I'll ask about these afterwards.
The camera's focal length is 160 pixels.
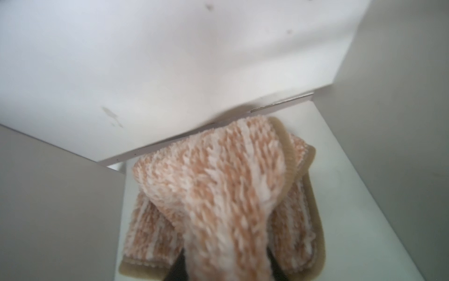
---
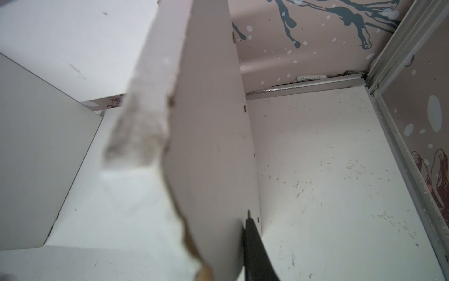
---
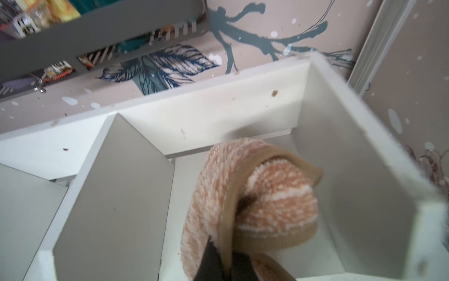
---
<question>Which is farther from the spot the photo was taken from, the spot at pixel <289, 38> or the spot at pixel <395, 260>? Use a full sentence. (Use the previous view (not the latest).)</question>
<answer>Given the spot at pixel <289, 38> and the spot at pixel <395, 260>, the farther one from the lens is the spot at pixel <289, 38>.</answer>
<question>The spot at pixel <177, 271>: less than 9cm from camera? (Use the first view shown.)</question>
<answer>yes</answer>
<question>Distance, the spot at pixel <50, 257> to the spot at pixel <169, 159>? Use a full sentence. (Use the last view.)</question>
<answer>The distance of the spot at pixel <50, 257> from the spot at pixel <169, 159> is about 15.7cm.</answer>
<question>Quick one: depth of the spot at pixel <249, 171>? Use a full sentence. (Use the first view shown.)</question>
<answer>The picture puts the spot at pixel <249, 171> at a depth of 6.2cm.</answer>
